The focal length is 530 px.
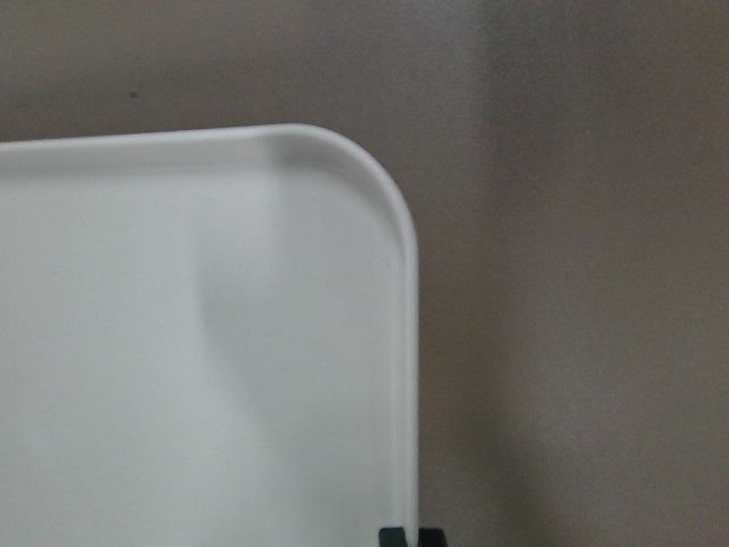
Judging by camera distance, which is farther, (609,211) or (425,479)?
(425,479)

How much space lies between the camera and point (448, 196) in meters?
0.236

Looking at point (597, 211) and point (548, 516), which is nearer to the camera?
point (597, 211)

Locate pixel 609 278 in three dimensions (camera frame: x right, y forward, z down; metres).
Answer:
(0.106, 0.229, 0.003)

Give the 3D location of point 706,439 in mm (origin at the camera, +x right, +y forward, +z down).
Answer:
(150, 231, 74)

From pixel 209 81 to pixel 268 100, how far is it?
0.030 metres

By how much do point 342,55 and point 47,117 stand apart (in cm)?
15.3

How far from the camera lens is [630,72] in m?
0.217

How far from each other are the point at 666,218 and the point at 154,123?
0.237 meters

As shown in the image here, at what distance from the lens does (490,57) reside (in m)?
0.225

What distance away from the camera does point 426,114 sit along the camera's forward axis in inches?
9.16

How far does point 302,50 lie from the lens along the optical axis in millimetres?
238

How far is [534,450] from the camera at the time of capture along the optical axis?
0.802 ft

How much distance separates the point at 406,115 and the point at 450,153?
2.6cm

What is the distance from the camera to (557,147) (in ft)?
0.740

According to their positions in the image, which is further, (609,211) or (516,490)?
(516,490)

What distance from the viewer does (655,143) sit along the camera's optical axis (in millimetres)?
219

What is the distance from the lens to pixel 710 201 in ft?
0.716

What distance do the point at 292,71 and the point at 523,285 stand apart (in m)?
0.143

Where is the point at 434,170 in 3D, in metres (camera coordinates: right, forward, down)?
(0.031, 0.235, -0.045)

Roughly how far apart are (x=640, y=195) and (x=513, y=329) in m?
0.078
